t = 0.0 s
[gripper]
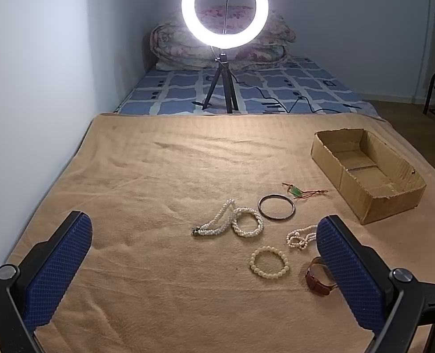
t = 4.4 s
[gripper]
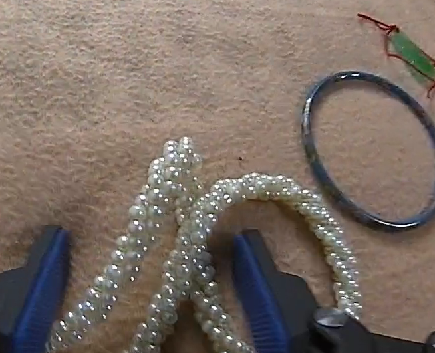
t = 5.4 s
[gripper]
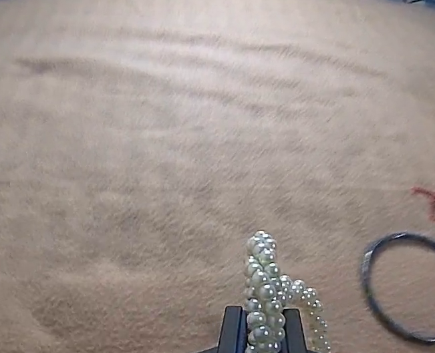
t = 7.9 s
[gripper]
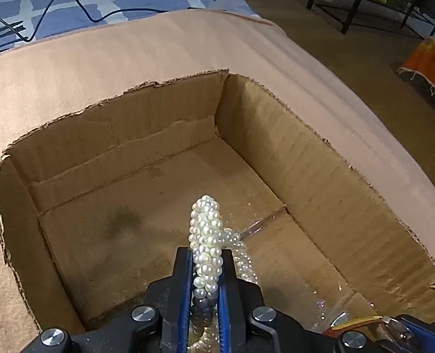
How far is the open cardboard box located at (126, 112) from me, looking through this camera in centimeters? 16.9 centimeters
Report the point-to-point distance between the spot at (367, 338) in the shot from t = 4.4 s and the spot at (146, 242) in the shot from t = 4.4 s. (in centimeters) 5.9 centimeters
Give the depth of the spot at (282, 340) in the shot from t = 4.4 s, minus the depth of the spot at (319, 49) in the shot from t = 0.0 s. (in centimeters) -165.2 centimeters
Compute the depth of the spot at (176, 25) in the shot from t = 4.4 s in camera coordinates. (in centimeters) 16.0 centimeters
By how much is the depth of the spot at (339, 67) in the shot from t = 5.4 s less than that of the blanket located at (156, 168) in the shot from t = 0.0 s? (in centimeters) 25.0 centimeters
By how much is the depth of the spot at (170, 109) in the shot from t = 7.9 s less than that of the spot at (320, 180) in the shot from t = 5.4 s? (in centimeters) 6.0 centimeters
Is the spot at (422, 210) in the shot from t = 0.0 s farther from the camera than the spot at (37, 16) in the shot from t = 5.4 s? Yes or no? Yes
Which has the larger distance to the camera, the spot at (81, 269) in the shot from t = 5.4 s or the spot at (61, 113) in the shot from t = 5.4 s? The spot at (61, 113) in the shot from t = 5.4 s
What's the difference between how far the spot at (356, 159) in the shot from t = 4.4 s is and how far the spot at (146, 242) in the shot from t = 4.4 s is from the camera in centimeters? 4.6 centimeters
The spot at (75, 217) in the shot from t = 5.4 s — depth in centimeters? 21.9 centimeters
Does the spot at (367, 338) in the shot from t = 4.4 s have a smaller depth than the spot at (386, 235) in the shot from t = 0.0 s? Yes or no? Yes
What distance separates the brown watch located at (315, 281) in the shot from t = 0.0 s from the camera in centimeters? 36.0 centimeters
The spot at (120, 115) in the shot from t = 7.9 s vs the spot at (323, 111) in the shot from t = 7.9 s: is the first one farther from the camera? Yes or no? No
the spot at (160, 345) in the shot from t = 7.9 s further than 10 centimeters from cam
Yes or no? No
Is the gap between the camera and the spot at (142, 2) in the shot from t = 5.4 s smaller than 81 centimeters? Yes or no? Yes
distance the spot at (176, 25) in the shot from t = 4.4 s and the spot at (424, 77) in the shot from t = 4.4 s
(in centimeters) 12.3 centimeters
